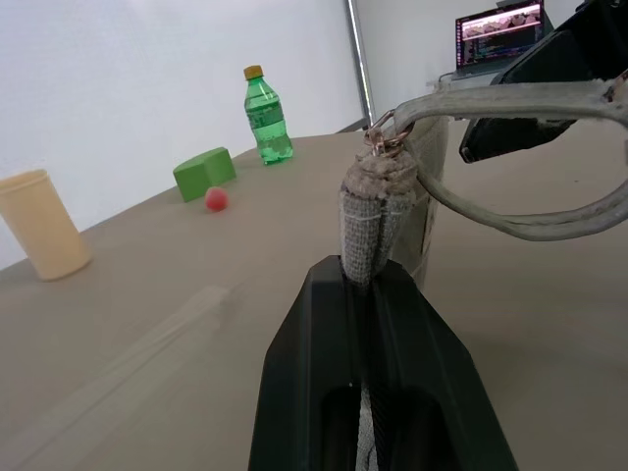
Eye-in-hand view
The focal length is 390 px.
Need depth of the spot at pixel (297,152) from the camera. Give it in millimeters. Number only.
755
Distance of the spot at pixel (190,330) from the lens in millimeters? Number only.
278
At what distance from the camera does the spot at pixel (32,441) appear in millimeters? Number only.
218
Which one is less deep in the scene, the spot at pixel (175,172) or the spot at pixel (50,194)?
spot at pixel (50,194)
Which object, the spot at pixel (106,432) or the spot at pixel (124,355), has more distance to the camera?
spot at pixel (124,355)
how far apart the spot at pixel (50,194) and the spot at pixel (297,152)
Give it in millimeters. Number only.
428
